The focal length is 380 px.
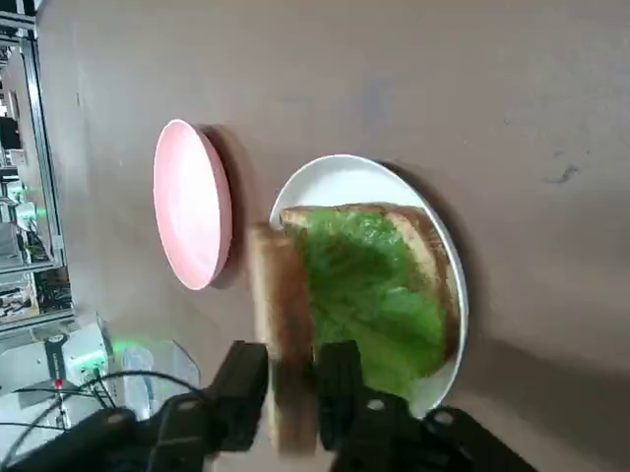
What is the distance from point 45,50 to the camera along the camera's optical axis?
1.28 m

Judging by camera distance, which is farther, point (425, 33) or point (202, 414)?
point (425, 33)

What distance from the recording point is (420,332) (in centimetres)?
19.9

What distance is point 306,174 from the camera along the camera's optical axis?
0.908 feet

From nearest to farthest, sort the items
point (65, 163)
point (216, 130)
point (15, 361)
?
point (216, 130)
point (15, 361)
point (65, 163)

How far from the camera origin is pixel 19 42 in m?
1.82

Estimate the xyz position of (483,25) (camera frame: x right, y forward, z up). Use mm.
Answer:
(81, 184, 105)

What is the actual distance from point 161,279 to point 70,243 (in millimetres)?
1135

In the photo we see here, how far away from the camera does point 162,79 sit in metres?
0.52

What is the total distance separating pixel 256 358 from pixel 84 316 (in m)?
1.67

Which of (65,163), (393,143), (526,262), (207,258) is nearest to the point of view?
(526,262)

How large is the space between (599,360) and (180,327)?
0.56 metres

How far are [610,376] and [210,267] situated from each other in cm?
38.5

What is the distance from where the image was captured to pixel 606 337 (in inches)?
6.39

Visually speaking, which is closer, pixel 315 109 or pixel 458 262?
pixel 458 262

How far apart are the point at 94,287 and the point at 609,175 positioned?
4.458ft

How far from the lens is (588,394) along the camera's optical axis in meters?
0.17

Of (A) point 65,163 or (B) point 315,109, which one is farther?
(A) point 65,163

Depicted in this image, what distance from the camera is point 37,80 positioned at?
181.5cm

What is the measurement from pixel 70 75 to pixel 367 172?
1.11m

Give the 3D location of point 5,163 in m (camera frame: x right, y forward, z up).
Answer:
(-2.650, 3.199, 0.647)

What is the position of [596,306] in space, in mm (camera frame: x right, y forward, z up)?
(121, 164, -29)

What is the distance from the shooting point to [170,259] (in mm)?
514
